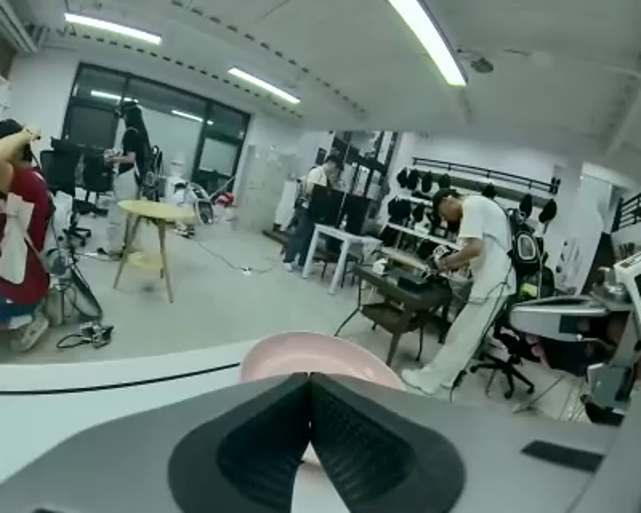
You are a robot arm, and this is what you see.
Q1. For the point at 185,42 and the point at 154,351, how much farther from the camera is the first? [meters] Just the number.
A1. 1.30

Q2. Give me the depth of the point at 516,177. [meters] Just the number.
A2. 6.61

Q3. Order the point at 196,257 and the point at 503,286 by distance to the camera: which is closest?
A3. point at 503,286

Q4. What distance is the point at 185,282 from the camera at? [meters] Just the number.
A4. 2.13

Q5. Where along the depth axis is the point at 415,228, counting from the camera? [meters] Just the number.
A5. 3.08

